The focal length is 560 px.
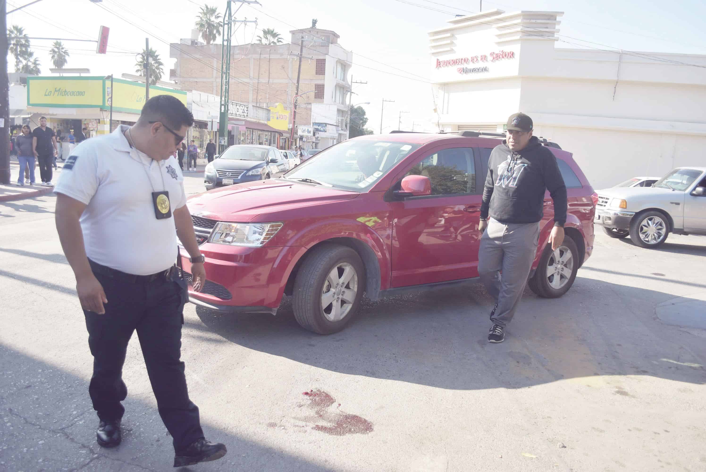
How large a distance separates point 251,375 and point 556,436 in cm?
204

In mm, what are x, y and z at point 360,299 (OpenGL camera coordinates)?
(65, -577, -5090)

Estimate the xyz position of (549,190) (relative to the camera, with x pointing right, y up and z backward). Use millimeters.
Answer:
(1690, 388, -4816)

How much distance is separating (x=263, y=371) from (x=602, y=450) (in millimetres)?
2260

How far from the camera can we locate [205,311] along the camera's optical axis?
530 centimetres

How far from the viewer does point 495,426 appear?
3.46 meters

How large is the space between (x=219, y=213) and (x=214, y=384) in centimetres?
141

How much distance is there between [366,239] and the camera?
16.0 ft

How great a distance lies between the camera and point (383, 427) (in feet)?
11.0

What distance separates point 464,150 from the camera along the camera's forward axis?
5812mm

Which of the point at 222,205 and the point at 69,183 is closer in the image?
the point at 69,183

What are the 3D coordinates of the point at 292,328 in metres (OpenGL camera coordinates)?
(-0.54, -0.82, -4.99)

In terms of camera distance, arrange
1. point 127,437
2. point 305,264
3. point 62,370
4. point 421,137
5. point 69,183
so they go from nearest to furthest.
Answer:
point 69,183 → point 127,437 → point 62,370 → point 305,264 → point 421,137

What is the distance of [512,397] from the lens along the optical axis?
3914 millimetres

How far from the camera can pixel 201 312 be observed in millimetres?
5250

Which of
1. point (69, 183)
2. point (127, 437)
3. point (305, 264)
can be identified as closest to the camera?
point (69, 183)

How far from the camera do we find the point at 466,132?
604 cm

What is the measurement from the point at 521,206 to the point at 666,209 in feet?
28.6

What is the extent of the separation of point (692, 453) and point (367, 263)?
274 centimetres

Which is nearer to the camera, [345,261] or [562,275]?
[345,261]

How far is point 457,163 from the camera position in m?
5.73

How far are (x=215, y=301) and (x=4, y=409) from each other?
158cm
